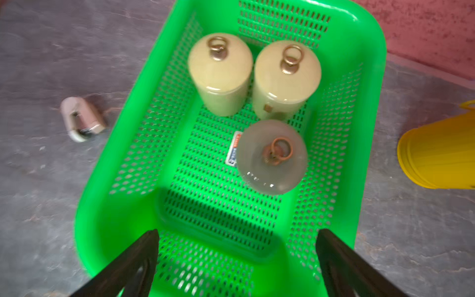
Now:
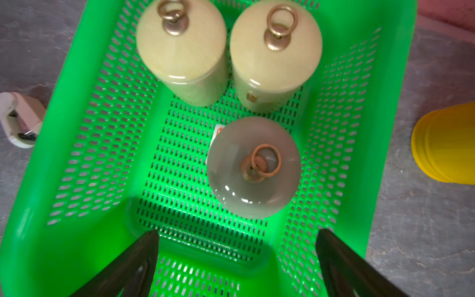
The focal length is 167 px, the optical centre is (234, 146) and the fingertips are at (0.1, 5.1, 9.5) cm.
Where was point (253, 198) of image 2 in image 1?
[272, 179]
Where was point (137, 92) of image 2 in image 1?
[177, 101]
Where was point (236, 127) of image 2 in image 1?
[258, 126]
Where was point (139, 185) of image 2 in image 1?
[168, 178]
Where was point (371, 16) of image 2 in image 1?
[356, 55]
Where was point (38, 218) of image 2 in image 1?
[106, 186]
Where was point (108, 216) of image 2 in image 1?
[144, 199]
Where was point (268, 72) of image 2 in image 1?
[281, 88]
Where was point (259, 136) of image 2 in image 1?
[276, 132]
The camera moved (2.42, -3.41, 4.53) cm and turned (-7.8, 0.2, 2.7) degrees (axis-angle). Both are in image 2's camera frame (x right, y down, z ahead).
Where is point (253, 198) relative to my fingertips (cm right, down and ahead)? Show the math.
Match in image 1: (272, 179)
Lens distortion: small
With the camera's turn undone = (272, 179) rotated by (7.8, -0.2, -2.7) degrees = (272, 154)
Parallax in y = 154 − 198 = -44 px
Pixels from centre = 154 − 146 = 8 px
Depth = (focal length × move down − pixels from centre × move ahead) ÷ parallax = (167 × (-3.41) − 8 × 4.53) ÷ (-44) = (-569.47 − 36.24) ÷ (-44) = -605.71 ÷ (-44) = 13.8 cm
Right of the camera ≈ 1.6 cm
Down from the camera ≈ 4.1 cm
Offset = (right, down, depth) − fingertips = (1.6, 4.1, 13.8) − (0.1, 5.1, 9.5) = (1.5, -1.0, 4.3) cm
Would the fingertips close on that exact spot? no
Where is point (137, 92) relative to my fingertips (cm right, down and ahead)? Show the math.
Match in image 1: (177, 101)
Lens distortion: small
With the camera's turn undone = (177, 101) rotated by (7.8, -0.2, -2.7) degrees = (171, 78)
Parallax in x = 171 − 137 = 34 px
Pixels from centre = 171 − 234 = -63 px
Depth = (focal length × move right − pixels from centre × move ahead) ÷ parallax = (167 × 2.42 − (-63) × 4.53) ÷ 34 = (404.14 − (-285.39)) ÷ 34 = 689.53 ÷ 34 = 20.3 cm
Right of the camera ≈ -11.8 cm
Down from the camera ≈ -6.1 cm
Offset = (right, down, depth) − fingertips = (-11.8, -6.1, 20.3) − (0.1, 5.1, 9.5) = (-11.9, -11.2, 10.8) cm
Would the fingertips close on that exact spot? no
